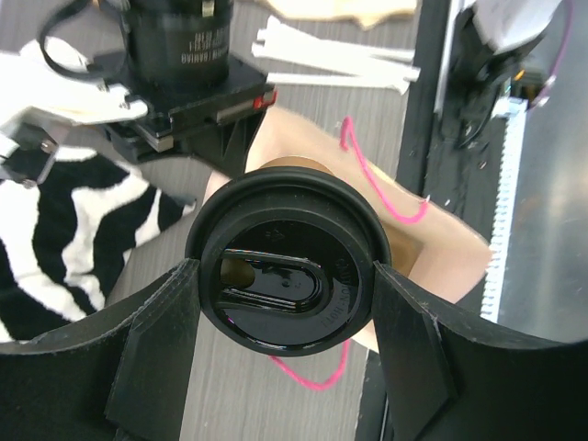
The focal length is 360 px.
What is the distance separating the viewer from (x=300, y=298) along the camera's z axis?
0.482ft

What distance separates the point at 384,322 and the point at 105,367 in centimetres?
8.2

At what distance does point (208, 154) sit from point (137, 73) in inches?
2.82

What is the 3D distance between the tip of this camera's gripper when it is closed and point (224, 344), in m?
0.433

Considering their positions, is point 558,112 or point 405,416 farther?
point 558,112

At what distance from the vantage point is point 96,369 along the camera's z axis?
0.061m

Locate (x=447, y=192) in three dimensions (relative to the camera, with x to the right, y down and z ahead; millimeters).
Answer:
(224, -44, 526)

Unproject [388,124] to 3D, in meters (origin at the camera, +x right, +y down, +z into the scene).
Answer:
(0.140, -0.147, 0.542)

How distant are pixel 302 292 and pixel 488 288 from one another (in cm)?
45.9

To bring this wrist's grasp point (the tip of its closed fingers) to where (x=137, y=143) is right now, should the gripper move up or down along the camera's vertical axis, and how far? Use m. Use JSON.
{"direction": "up", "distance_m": 0.060}

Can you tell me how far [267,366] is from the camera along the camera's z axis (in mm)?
530

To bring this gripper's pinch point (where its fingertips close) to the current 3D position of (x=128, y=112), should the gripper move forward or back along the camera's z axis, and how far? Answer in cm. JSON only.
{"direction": "forward", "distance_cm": 3.0}

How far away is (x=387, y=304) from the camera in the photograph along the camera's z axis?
0.375 feet

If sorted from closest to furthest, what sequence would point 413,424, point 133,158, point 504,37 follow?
point 413,424 → point 133,158 → point 504,37

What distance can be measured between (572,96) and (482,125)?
0.472ft

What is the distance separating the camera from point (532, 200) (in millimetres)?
515

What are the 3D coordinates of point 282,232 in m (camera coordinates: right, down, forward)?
(-0.005, 0.004, 0.137)

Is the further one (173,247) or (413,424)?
(173,247)

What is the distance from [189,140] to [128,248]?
36.3 cm

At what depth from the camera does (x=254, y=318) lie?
14.8 cm

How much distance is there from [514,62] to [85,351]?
505mm

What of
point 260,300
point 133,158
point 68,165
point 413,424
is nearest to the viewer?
point 413,424

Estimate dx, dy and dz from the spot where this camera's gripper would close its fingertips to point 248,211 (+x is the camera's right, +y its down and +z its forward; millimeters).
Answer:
(-14, -22, -18)

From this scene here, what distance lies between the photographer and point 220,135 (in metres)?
0.247

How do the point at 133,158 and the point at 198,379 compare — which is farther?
the point at 198,379

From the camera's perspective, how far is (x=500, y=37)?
0.373 m

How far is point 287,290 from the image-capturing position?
0.481 feet
